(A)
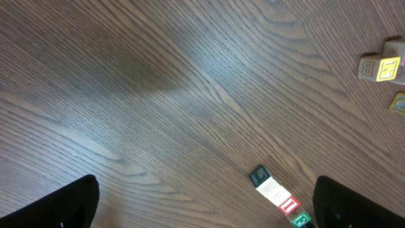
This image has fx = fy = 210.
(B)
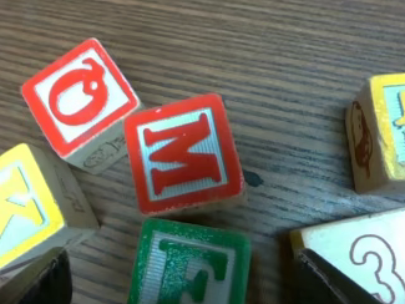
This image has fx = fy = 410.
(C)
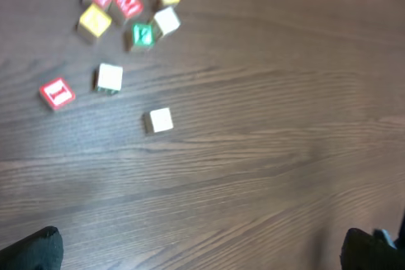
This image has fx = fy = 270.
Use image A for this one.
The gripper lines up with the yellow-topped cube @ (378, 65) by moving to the right.
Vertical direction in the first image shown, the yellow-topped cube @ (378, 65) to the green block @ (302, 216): down.
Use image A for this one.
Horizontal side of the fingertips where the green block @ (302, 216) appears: right
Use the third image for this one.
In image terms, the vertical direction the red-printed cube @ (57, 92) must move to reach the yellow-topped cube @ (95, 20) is up.
